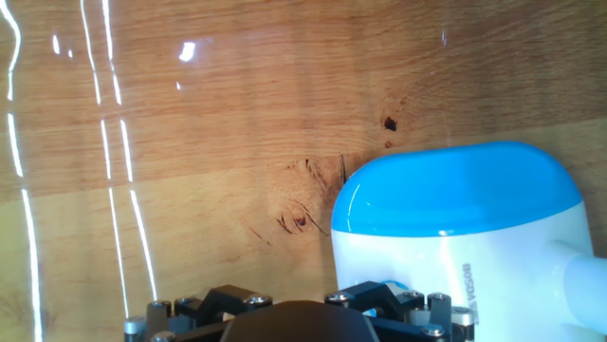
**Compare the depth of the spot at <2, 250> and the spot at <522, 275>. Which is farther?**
the spot at <2, 250>

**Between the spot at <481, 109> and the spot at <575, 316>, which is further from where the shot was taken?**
the spot at <481, 109>

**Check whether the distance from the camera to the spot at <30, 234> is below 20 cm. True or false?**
false

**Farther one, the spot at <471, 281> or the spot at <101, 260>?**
the spot at <101, 260>

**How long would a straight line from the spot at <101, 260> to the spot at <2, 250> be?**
around 6.8 cm

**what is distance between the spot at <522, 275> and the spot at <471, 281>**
around 2.9 cm

